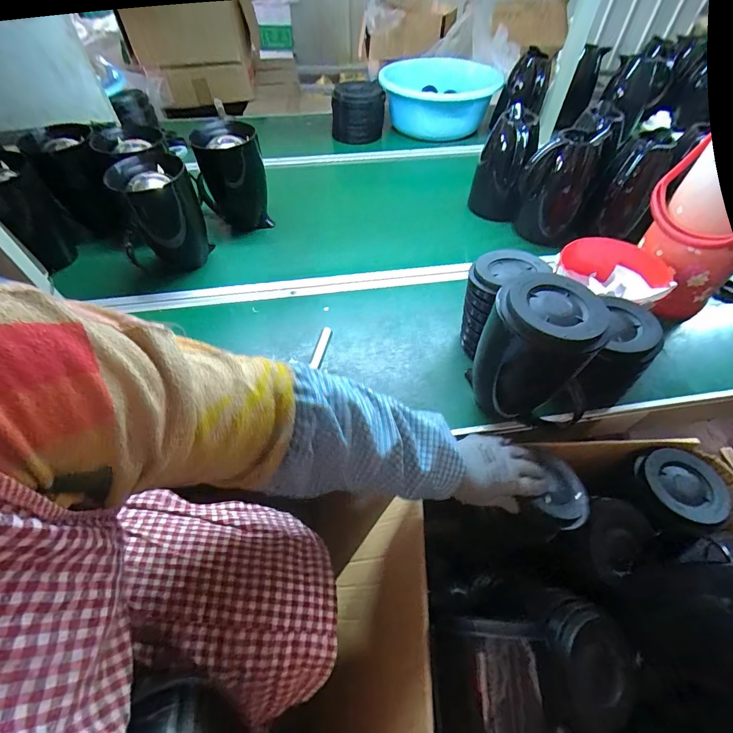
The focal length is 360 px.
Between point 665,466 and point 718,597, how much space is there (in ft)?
0.699

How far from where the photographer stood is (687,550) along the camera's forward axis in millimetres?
471

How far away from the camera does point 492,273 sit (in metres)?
0.550

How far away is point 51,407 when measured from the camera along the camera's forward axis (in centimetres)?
17.8

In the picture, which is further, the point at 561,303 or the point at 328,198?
the point at 328,198

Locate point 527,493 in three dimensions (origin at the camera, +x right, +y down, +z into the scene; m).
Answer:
(0.198, 0.156, 0.446)

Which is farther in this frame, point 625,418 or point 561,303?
point 625,418

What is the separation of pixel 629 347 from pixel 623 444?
0.177m

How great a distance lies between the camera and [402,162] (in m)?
1.056

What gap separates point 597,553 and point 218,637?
48.3 centimetres

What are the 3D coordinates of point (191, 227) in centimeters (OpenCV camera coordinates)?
(-34.1, -27.0, 70.5)

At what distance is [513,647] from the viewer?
0.369m

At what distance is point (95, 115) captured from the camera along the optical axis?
3.001ft

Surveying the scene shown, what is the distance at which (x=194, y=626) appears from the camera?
0.313 meters

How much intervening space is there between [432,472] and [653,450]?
41.5 centimetres

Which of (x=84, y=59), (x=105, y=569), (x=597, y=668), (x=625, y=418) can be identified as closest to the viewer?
(x=105, y=569)

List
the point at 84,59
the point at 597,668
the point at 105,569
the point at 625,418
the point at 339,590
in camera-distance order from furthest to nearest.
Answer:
the point at 84,59 > the point at 625,418 > the point at 339,590 > the point at 597,668 > the point at 105,569

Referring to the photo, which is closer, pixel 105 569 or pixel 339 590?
pixel 105 569

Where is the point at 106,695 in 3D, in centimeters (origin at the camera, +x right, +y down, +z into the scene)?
(-15.8, 20.0, 22.0)

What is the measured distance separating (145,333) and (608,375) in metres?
0.554

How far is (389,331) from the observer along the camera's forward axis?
64.1 centimetres

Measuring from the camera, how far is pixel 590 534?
51.1 cm

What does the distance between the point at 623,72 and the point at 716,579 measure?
52.58 inches
